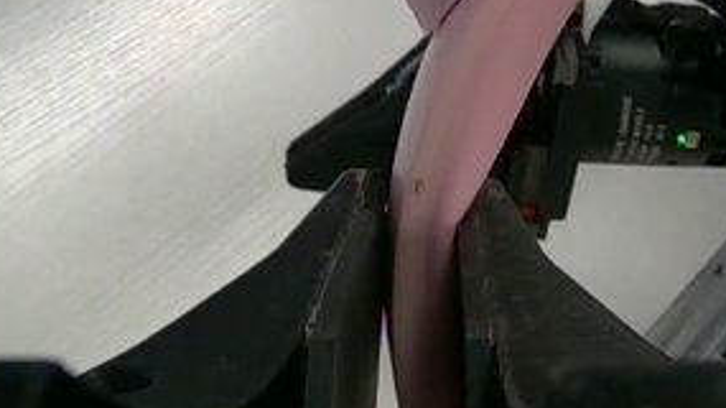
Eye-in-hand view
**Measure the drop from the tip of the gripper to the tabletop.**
0.366 m

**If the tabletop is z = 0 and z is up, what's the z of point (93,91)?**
0.000 m

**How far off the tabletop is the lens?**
0.504 m

